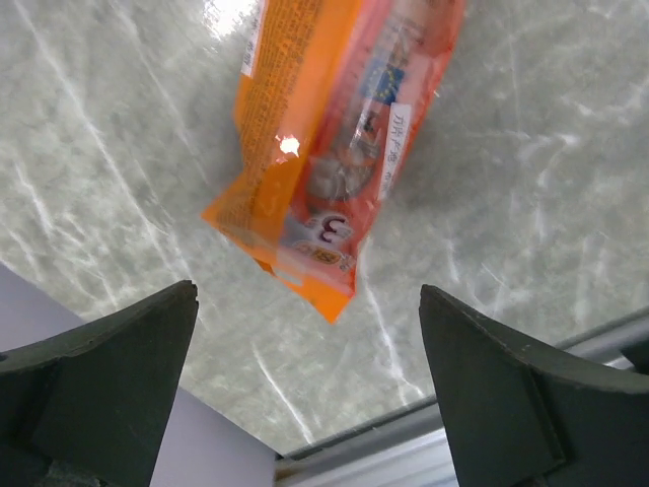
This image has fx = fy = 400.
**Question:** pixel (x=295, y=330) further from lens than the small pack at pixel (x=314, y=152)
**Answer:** yes

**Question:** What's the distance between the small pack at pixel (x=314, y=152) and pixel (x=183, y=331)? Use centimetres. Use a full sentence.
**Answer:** The Euclidean distance from the small pack at pixel (x=314, y=152) to pixel (x=183, y=331) measures 7.5 cm.

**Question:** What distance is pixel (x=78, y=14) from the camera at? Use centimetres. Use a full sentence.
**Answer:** Looking through the camera, pixel (x=78, y=14) is about 14.4 cm away.

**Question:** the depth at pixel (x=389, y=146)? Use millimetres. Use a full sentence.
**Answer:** Pixel (x=389, y=146) has a depth from the camera of 134 mm.

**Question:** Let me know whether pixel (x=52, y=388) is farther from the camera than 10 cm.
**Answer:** no

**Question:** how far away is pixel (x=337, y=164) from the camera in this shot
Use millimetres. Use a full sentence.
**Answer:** The distance between the lens and pixel (x=337, y=164) is 133 mm.

